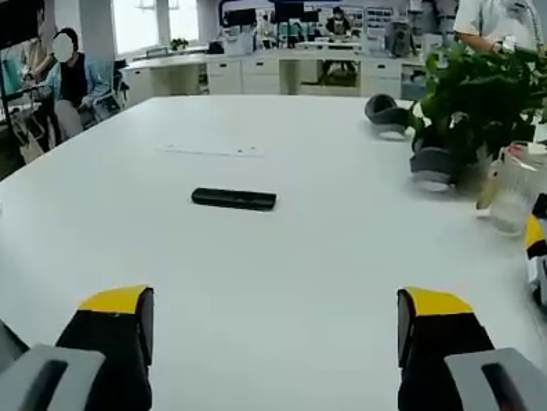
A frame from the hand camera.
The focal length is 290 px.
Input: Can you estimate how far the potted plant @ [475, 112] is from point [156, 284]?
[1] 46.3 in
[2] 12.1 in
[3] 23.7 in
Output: 3
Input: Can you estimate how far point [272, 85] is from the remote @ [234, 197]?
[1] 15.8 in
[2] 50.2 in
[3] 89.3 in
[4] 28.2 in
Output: 3
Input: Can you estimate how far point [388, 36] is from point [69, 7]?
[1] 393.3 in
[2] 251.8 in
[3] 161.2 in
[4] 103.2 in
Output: 3
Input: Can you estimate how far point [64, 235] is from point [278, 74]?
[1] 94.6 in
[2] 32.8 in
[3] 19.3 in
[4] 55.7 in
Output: 1
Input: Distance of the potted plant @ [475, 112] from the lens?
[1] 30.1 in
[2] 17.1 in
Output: 2
